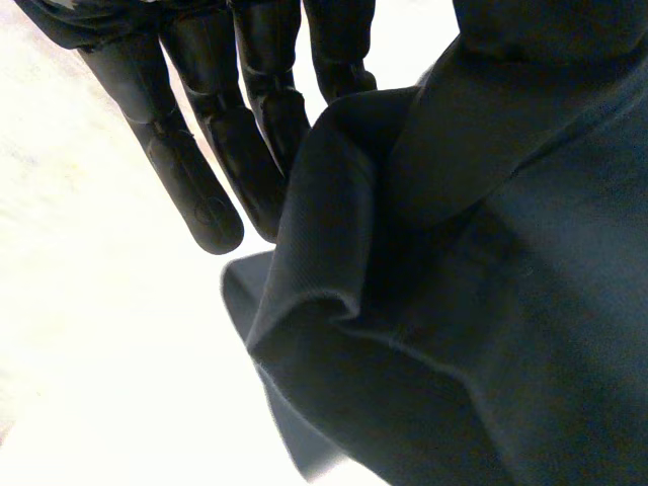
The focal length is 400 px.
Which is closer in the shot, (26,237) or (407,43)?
(26,237)

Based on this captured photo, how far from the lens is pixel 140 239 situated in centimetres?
70.4

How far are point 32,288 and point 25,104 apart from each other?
283 mm

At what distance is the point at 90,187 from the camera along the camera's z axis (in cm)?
65.2

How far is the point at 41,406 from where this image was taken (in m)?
0.639

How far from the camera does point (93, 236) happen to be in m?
0.665

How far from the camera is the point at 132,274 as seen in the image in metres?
0.706

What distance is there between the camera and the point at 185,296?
1.916 feet

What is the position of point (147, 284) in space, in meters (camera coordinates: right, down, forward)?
(-0.323, 0.068, 0.719)

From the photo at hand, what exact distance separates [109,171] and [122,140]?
0.057 meters

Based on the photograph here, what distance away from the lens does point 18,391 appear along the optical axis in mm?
644

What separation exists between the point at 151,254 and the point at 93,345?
184 millimetres

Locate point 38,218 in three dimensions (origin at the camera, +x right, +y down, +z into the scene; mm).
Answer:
(-452, -45, 622)

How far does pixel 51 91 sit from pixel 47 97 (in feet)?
0.037

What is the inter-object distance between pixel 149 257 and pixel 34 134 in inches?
10.11

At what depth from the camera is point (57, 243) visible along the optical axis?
2.100 feet

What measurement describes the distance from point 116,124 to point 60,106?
80 mm

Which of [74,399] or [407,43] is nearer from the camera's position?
[74,399]

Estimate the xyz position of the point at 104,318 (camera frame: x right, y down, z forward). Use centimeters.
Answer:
(-38.7, 12.7, 69.4)

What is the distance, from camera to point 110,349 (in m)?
0.622
